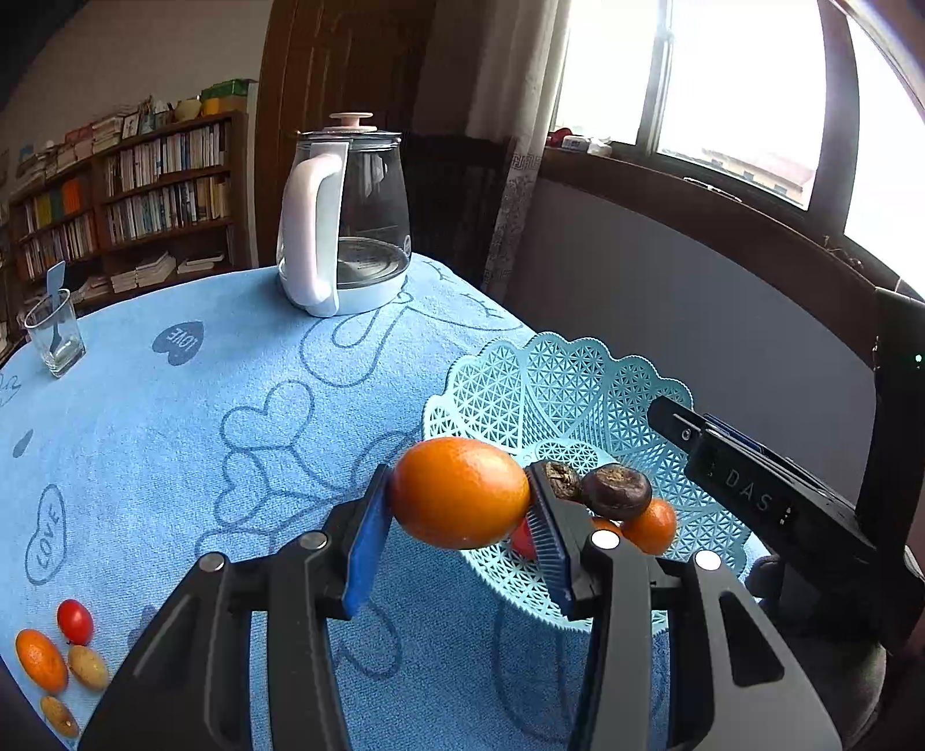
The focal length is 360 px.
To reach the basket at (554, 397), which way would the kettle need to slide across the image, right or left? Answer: right
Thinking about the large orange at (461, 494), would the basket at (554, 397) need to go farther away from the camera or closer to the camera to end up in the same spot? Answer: closer
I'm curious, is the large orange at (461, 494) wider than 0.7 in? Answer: yes
